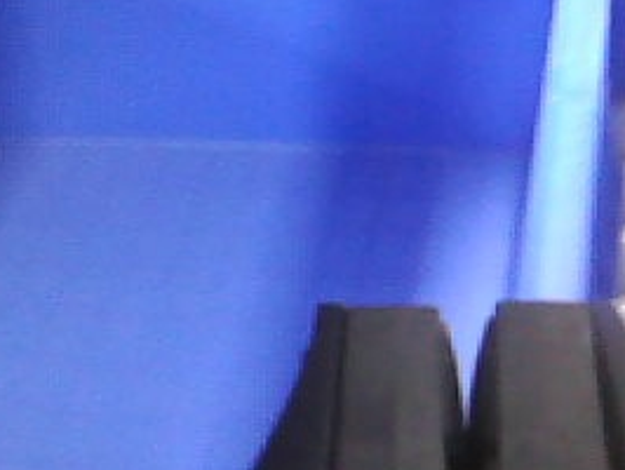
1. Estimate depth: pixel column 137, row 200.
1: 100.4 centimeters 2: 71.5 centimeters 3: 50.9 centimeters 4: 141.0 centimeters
3: 50.9 centimeters
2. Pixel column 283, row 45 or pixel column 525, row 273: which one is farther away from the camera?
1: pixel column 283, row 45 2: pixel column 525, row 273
1: pixel column 283, row 45
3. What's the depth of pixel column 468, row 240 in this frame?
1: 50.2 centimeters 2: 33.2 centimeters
1: 50.2 centimeters
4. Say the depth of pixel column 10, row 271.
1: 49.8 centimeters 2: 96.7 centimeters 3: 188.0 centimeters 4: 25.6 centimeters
1: 49.8 centimeters
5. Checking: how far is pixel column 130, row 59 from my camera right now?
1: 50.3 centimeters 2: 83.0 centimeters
1: 50.3 centimeters
